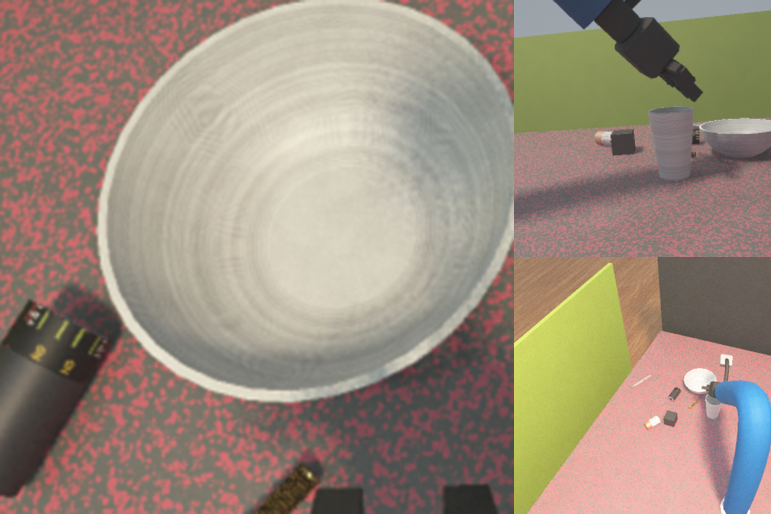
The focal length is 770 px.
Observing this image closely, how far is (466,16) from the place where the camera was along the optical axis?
1.004ft

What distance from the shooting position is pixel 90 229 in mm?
334

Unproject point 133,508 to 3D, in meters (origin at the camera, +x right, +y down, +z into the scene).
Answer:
(-0.042, 0.087, 0.284)

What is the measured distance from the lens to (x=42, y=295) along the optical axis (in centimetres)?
33.1

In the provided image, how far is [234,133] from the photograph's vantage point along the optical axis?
0.984ft

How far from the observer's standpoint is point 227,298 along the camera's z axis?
0.28m

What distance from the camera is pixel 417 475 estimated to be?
25.1 cm

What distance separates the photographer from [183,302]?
27.5cm

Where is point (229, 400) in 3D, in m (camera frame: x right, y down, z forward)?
(-0.009, 0.051, 0.285)

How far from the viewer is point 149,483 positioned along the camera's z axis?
28.5cm

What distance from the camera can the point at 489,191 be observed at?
0.25 metres
